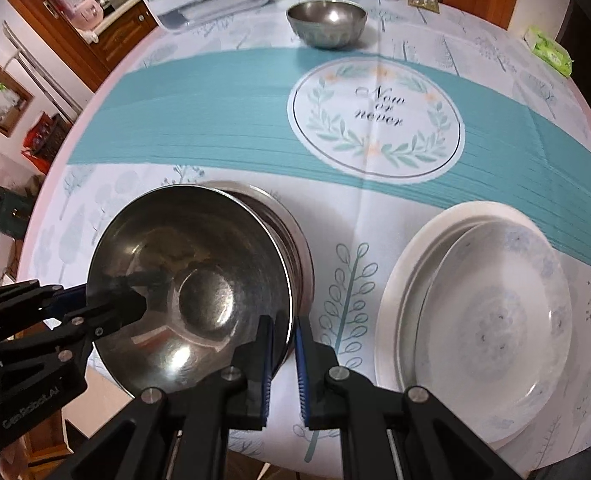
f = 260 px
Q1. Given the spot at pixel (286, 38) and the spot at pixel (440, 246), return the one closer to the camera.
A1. The spot at pixel (440, 246).

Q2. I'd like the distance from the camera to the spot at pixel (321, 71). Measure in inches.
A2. 11 in.

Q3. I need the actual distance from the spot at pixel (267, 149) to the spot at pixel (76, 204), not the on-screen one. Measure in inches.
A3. 12 in.

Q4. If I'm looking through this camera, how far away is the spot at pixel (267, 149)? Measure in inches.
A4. 10 in.

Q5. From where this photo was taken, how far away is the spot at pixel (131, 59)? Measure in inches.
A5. 16 in.

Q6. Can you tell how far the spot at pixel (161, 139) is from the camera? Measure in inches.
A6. 11 in.

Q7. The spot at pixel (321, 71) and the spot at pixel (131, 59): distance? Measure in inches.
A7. 19 in.

